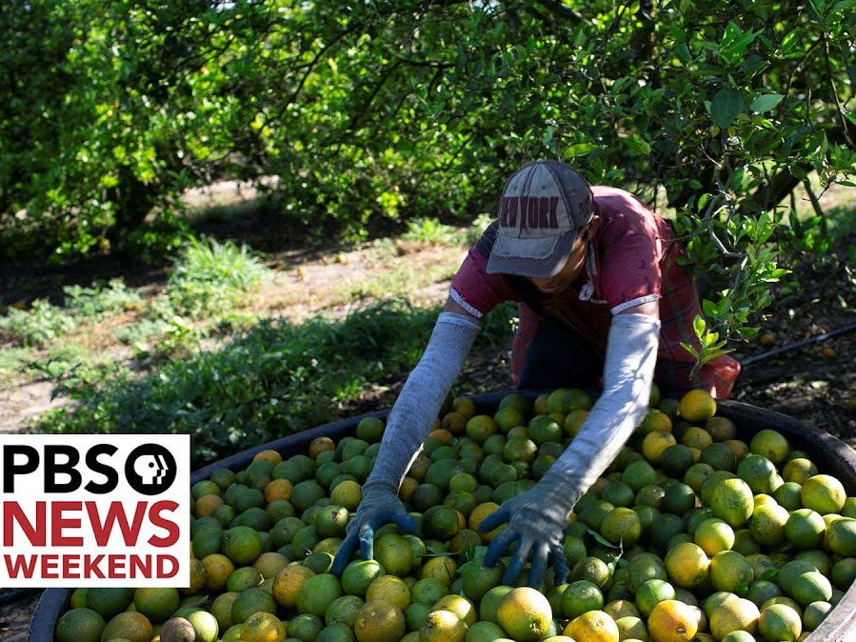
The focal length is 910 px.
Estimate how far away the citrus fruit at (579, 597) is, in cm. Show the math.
Edges: (560, 600), (604, 600)
Physical size ≈ 11.2 cm
Apparent size = 604 - 560 = 44 px
Depth = focal length * physical size / apparent size = 910 * 11.2 / 44 = 231.6 cm
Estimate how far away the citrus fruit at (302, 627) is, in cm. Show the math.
Edges: (285, 627), (323, 627)
Physical size ≈ 9.8 cm
Apparent size = 323 - 285 = 38 px
Depth = focal length * physical size / apparent size = 910 * 9.8 / 38 = 234.7 cm
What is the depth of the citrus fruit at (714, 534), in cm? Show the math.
Edges: (693, 537), (735, 537)
Physical size ≈ 11.5 cm
Apparent size = 735 - 693 = 42 px
Depth = focal length * physical size / apparent size = 910 * 11.5 / 42 = 249.2 cm
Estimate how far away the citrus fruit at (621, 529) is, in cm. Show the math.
Edges: (600, 527), (642, 528)
Physical size ≈ 12.4 cm
Apparent size = sqrt((642 - 600)^2 + (528 - 527)^2) = 42 px
Depth = focal length * physical size / apparent size = 910 * 12.4 / 42 = 268.7 cm
